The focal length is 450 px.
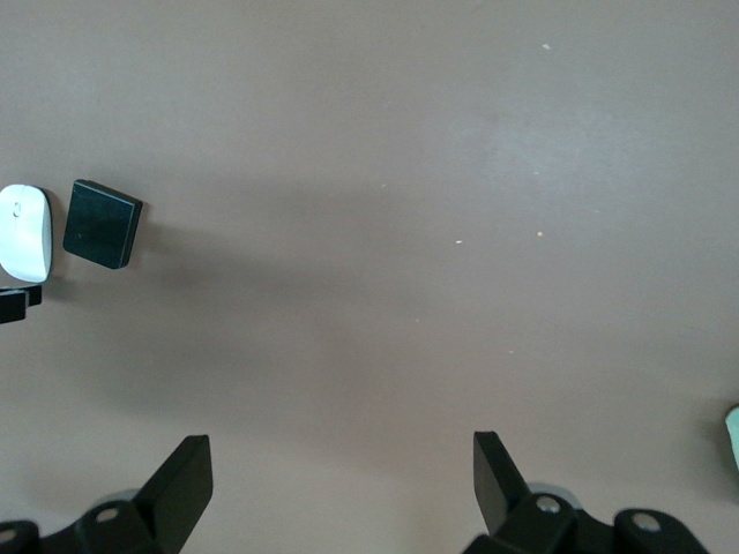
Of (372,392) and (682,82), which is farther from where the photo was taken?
(372,392)

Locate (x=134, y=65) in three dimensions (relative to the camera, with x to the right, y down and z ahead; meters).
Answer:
(-0.249, -0.224, 0.464)

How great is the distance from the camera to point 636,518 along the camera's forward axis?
98mm

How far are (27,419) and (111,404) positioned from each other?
0.128 metres

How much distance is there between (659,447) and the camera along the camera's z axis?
0.503m

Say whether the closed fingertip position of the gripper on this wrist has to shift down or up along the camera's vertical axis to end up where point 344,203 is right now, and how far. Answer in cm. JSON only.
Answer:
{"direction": "up", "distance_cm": 14.0}

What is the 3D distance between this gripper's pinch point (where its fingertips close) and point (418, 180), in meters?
0.344

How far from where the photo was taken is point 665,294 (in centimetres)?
46.3

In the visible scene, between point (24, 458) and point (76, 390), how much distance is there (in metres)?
0.142

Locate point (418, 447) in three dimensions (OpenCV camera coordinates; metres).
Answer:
(0.055, 0.202, 0.534)

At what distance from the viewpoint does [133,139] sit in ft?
1.583

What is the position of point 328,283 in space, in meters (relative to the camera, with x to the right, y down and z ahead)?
(-0.049, 0.005, 0.498)

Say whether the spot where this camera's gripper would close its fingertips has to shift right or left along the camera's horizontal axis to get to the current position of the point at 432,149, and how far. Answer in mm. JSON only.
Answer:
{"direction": "right", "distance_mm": 72}

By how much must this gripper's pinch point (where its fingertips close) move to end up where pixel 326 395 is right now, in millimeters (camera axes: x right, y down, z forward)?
(-44, 79, 367)

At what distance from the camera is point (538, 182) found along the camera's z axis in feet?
1.478

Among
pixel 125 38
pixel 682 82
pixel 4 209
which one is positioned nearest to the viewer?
pixel 682 82

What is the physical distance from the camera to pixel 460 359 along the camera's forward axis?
1.650 feet

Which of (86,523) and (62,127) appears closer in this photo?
(86,523)

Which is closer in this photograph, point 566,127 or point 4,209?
point 566,127

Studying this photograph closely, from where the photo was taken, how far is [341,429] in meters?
0.540

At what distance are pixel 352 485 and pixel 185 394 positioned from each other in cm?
23.7

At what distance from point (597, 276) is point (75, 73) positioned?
0.594 metres

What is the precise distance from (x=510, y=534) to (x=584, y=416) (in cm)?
47.2

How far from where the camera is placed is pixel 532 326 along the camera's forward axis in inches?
19.11

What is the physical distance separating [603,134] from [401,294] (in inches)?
10.14

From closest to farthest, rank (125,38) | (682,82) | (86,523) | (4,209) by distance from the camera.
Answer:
(86,523), (682,82), (125,38), (4,209)

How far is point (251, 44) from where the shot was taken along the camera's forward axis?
448 mm
